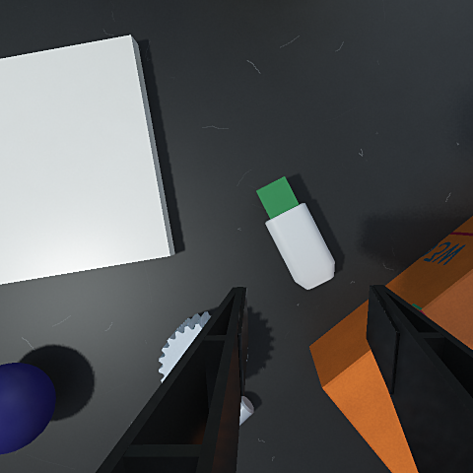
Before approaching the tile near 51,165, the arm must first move 12 cm left and 3 cm up.
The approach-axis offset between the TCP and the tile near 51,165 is 10 cm.
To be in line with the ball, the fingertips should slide 12 cm left.
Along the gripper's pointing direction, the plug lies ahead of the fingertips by 8 cm.
